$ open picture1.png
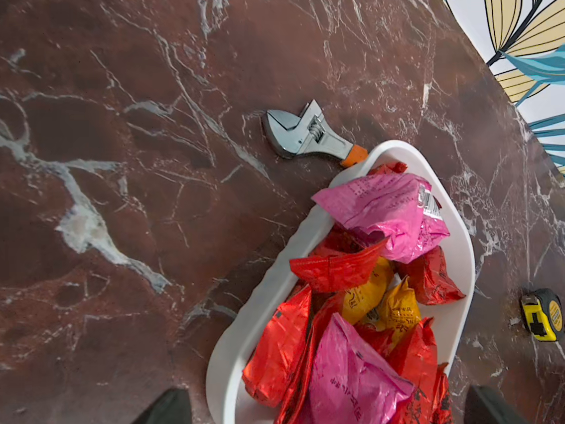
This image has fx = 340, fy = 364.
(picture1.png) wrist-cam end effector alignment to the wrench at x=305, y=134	Left by 0.018 meters, then up by 0.016 meters.
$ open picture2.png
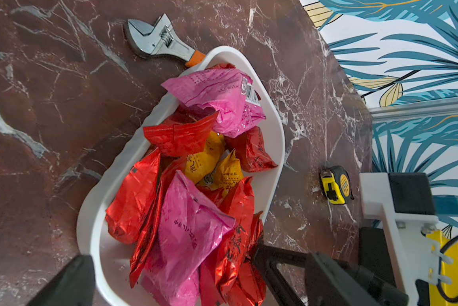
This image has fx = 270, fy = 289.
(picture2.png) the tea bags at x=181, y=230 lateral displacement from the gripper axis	Left by 0.012 meters.
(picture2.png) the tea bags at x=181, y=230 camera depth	0.186 meters.
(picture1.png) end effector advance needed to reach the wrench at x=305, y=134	0.210 meters.
